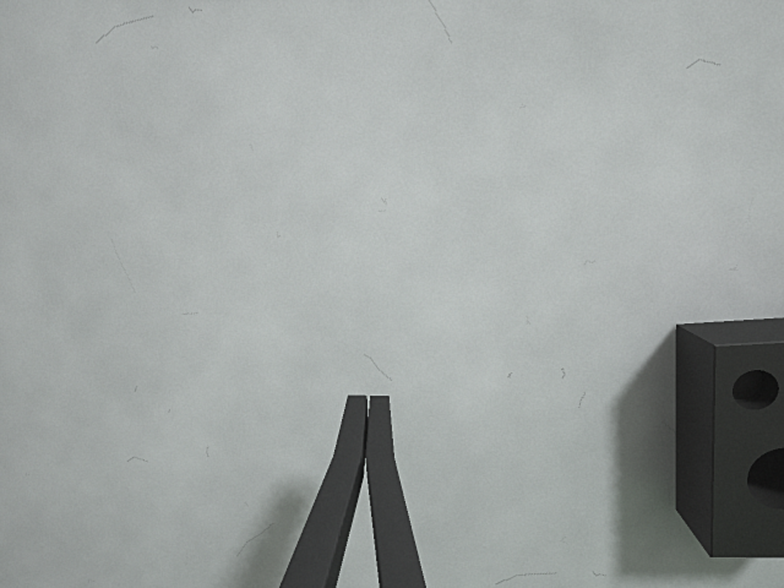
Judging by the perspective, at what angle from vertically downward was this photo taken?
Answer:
approximately 13 degrees
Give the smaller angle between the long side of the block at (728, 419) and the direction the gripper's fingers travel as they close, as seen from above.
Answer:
approximately 84 degrees
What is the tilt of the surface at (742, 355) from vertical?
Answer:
approximately 90 degrees
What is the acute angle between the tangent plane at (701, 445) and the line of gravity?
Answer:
approximately 0 degrees
